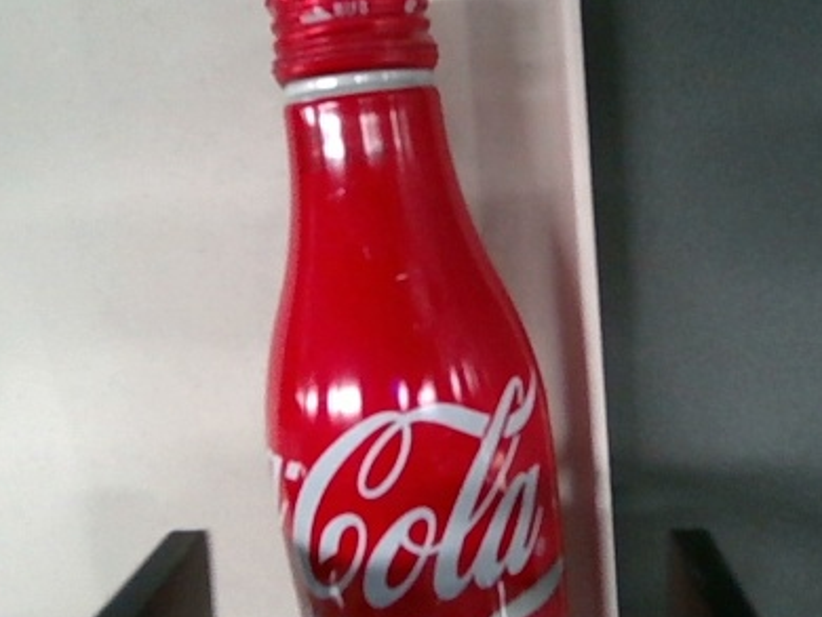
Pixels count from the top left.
[request] What is the depth gap between the gripper fingertips and the tray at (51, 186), along the approach direction only? (Unit: cm) No need to be exact.
[reply] 4
[request] Is the separation between the coke bottle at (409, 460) and the tool tip below 7 cm? Answer yes or no.
[reply] Yes.
[request] Need to align with the tray: what's my horizontal and vertical correction? (Unit: cm) No need to be exact.
[reply] left 9, then up 7
